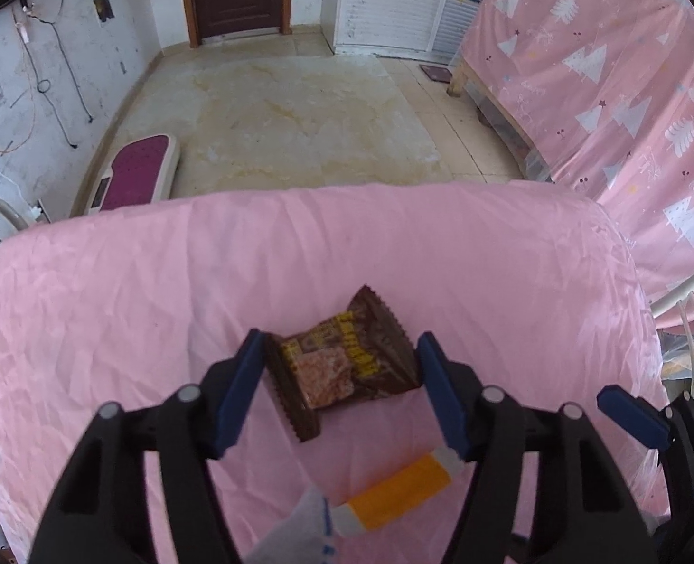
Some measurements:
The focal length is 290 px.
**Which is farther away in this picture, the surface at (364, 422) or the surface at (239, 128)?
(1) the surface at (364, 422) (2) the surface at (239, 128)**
2

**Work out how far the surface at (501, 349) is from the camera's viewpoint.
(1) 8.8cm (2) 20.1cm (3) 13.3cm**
3

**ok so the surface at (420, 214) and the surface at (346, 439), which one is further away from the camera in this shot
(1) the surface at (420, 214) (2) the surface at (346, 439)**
1

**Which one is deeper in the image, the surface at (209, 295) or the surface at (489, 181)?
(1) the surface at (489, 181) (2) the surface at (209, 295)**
1

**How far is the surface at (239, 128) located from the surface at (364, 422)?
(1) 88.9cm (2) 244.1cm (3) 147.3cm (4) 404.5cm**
3

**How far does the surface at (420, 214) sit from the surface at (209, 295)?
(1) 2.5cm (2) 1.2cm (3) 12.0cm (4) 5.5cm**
3

